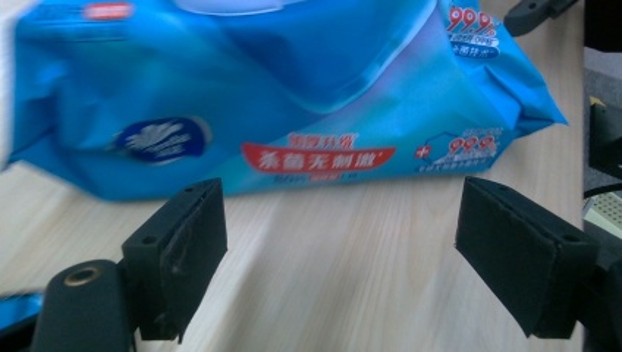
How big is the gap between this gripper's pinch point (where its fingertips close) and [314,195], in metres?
0.040

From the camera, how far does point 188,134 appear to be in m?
0.120

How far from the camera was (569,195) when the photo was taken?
16.7cm

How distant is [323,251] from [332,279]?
12 millimetres

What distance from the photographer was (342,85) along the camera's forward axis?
4.85 inches

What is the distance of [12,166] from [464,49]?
0.213 meters

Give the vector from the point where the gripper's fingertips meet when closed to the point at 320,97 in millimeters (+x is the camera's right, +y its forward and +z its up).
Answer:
(-6, 10, 38)

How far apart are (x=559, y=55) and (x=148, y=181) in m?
0.276

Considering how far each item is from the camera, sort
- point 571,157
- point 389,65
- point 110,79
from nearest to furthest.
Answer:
point 110,79
point 389,65
point 571,157

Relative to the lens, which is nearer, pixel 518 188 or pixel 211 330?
pixel 211 330

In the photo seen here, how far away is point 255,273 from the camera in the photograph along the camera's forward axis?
0.132m

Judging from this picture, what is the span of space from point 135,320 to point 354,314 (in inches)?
3.45

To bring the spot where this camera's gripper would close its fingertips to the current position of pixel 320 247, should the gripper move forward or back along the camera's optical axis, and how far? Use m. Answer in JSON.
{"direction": "forward", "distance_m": 0.027}

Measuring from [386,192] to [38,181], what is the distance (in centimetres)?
16.0

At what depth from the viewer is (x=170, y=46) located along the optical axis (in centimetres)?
9.7

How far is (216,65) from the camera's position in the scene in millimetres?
104

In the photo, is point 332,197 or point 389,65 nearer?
point 389,65

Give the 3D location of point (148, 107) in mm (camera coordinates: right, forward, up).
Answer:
(-56, 108, 23)

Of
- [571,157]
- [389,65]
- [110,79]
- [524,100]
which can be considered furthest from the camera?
[571,157]

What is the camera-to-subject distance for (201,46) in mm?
98

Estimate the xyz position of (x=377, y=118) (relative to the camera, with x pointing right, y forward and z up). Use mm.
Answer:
(28, 135, 25)

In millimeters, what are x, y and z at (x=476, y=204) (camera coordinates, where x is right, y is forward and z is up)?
(46, 88, -8)

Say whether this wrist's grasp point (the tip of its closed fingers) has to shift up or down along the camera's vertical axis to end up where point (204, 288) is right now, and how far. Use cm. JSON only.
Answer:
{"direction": "down", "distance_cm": 2.1}

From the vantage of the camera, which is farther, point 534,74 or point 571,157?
point 571,157

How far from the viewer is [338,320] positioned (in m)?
0.127

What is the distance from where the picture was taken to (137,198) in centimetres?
14.0
